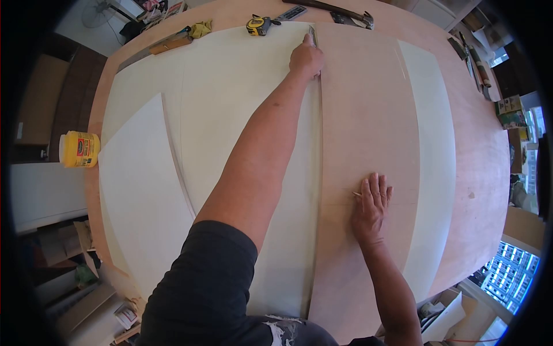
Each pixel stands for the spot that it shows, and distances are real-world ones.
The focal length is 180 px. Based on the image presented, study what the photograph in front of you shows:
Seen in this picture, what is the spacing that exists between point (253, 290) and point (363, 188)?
0.40 m

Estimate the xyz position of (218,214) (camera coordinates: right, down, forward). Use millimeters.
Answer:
(-67, 39, 179)

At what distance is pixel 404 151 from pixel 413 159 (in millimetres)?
38

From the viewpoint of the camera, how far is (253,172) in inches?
8.59

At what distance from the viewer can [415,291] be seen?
383 mm

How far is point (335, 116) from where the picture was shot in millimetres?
390

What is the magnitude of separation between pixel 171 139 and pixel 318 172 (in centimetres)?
42.4

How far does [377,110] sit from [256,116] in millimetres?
317

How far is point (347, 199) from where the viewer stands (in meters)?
0.40

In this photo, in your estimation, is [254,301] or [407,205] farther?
[254,301]

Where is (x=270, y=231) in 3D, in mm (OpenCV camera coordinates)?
(-25, 131, 423)

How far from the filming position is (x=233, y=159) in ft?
0.76

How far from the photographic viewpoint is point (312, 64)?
0.31 m

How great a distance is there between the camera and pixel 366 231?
34.5 cm

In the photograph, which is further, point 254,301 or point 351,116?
point 254,301

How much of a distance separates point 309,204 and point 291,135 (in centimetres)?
20.0

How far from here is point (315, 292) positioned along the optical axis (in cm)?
40.8

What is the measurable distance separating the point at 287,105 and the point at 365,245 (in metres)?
0.33

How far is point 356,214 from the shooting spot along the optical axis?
14.67 inches

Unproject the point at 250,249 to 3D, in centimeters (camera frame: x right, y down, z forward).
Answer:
(-3.3, 7.8, 18.0)
